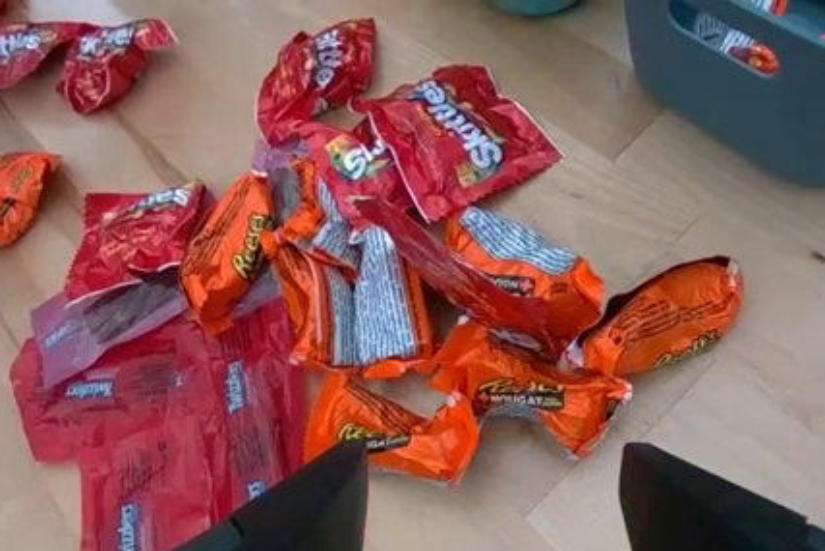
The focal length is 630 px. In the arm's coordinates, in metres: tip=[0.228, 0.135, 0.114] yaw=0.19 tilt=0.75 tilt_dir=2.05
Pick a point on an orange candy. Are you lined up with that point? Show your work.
Orange candy: at (420, 445)
Going straight down, the gripper lands at: (558, 521)
Offset right in the picture ≈ -0.044 m
Offset up in the picture ≈ 0.024 m
Picture right, in the arm's axes = (cos(yaw), sin(yaw)) = (cos(0.19), sin(0.19)) = (0.982, 0.189)
Picture up, in the arm's axes = (-sin(yaw), cos(yaw)) = (-0.189, 0.982)
Move = offset right * picture right + offset up * picture up = -0.044 * (0.982, 0.189) + 0.024 * (-0.189, 0.982) = (-0.048, 0.015) m
Goal = tip + move = (0.228, 0.135) + (-0.048, 0.015) = (0.180, 0.150) m
Length of the move = sqrt((-0.048)^2 + 0.015^2) = 0.050 m
Lined up (within 0.02 m)? 0.050 >= 0.02, so no
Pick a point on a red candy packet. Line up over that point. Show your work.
Red candy packet: at (470, 145)
Going straight down, the gripper lands at: (558, 521)
Offset right in the picture ≈ -0.028 m
Offset up in the picture ≈ 0.162 m
Picture right, in the arm's axes = (cos(yaw), sin(yaw)) = (cos(0.19), sin(0.19)) = (0.982, 0.189)
Picture up, in the arm's axes = (-sin(yaw), cos(yaw)) = (-0.189, 0.982)
Move = offset right * picture right + offset up * picture up = -0.028 * (0.982, 0.189) + 0.162 * (-0.189, 0.982) = (-0.058, 0.154) m
Goal = tip + move = (0.228, 0.135) + (-0.058, 0.154) = (0.170, 0.289) m
Length of the move = sqrt((-0.058)^2 + 0.154^2) = 0.165 m
Lined up before moving (within 0.02 m)? 0.165 >= 0.02, so no
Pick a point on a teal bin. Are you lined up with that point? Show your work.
Teal bin: at (818, 118)
Going straight down, the gripper lands at: (558, 521)
Offset right in the picture ≈ 0.099 m
Offset up in the picture ≈ 0.129 m
Picture right, in the arm's axes = (cos(yaw), sin(yaw)) = (cos(0.19), sin(0.19)) = (0.982, 0.189)
Picture up, in the arm's axes = (-sin(yaw), cos(yaw)) = (-0.189, 0.982)
Move = offset right * picture right + offset up * picture up = 0.099 * (0.982, 0.189) + 0.129 * (-0.189, 0.982) = (0.073, 0.145) m
Goal = tip + move = (0.228, 0.135) + (0.073, 0.145) = (0.301, 0.280) m
Length of the move = sqrt(0.073^2 + 0.145^2) = 0.162 m
Lined up (within 0.02 m)? 0.162 >= 0.02, so no
